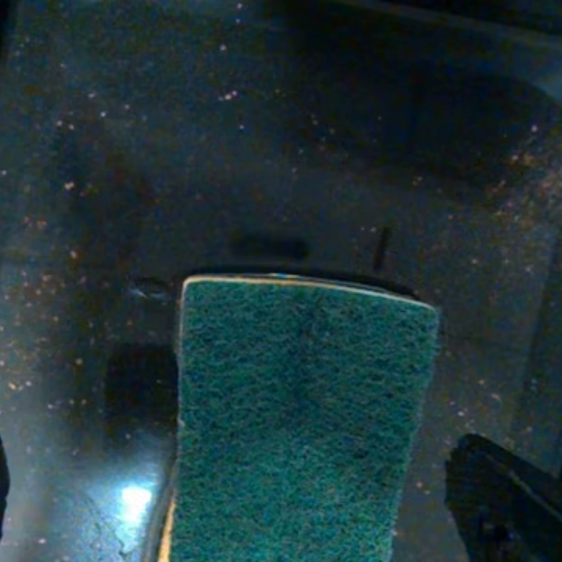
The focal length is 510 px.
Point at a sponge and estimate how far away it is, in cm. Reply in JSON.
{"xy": [308, 350], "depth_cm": 10.5}
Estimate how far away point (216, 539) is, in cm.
10.8
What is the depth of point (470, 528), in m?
0.087
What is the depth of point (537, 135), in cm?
13.3
